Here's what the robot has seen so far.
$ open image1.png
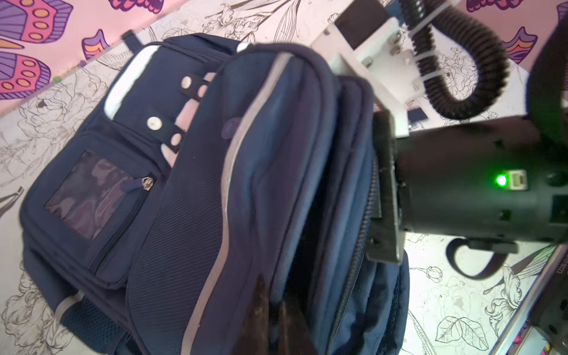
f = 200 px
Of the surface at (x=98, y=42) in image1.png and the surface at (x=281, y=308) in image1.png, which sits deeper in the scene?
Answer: surface at (x=98, y=42) in image1.png
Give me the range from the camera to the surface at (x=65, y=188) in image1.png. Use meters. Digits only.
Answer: 0.222
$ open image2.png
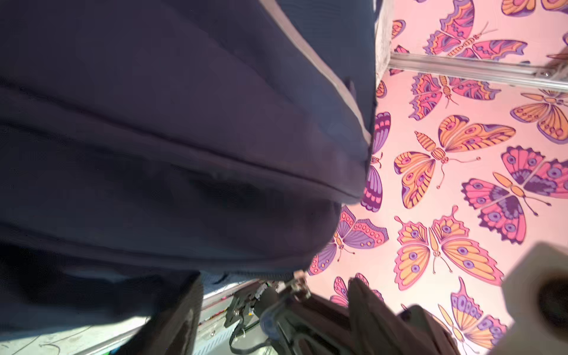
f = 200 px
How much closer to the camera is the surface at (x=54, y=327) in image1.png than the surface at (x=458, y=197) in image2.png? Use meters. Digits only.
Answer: 0.313
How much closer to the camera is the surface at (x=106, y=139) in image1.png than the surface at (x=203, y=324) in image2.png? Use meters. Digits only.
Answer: 0.086
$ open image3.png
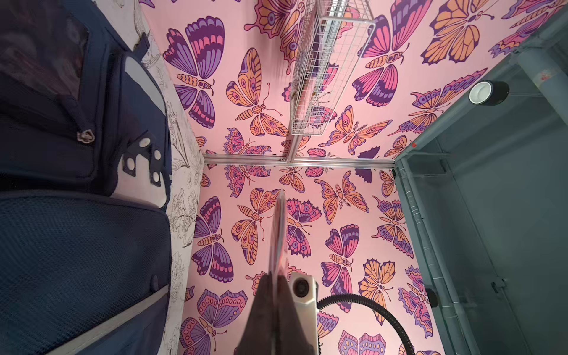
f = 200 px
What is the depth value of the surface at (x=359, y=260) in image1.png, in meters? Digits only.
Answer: 0.082
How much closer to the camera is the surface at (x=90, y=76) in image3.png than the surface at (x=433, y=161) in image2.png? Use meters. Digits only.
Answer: 0.410
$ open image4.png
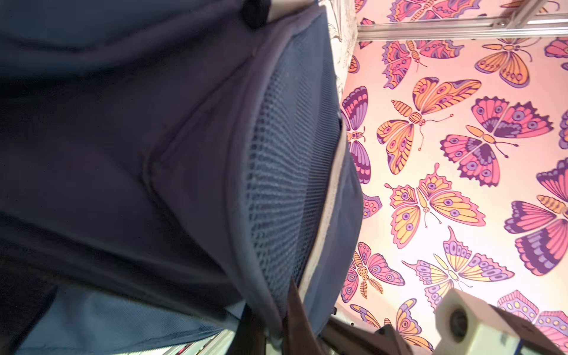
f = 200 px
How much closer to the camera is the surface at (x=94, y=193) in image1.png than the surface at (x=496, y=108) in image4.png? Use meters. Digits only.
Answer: 0.332
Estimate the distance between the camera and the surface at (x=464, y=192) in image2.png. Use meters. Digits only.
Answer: 0.556
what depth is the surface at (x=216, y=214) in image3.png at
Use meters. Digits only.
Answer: 0.840
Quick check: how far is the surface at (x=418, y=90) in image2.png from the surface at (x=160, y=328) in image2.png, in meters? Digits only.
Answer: 0.851
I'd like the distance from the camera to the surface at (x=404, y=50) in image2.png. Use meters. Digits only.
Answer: 0.666
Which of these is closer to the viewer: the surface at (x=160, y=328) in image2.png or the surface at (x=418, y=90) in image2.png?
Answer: surface at (x=160, y=328) in image2.png
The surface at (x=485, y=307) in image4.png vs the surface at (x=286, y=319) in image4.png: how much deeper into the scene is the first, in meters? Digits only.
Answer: 0.067
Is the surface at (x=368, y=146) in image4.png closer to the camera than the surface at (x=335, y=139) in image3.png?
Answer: Yes.
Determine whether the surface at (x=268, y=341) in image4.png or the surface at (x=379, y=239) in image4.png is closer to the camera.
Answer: surface at (x=268, y=341) in image4.png
